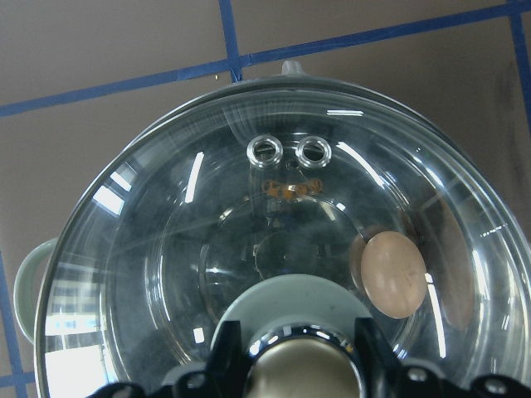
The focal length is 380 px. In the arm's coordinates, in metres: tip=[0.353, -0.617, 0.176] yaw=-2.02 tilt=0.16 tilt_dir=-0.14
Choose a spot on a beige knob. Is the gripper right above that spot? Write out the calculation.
Beige knob: at (300, 368)
Spot straight below the gripper: (296, 340)
Error right in the image ≈ 0.001 m
Error up in the image ≈ 0.000 m
Image right, in the arm's axes = (cos(yaw), sin(yaw)) = (cos(-2.02), sin(-2.02)) = (-0.434, -0.901)
Image up, in the arm's axes = (-sin(yaw), cos(yaw)) = (0.901, -0.434)
Move = error right * image right + error up * image up = 0.001 * (-0.434, -0.901) + 0.000 * (0.901, -0.434) = (0.000, -0.001) m
New position = tip + move = (0.353, -0.617) + (0.000, -0.001) = (0.353, -0.618) m
Distance to move = sqrt(0.000^2 + (-0.001)^2) = 0.001 m
Lined up (within 0.02 m)? 0.001 < 0.02, so yes
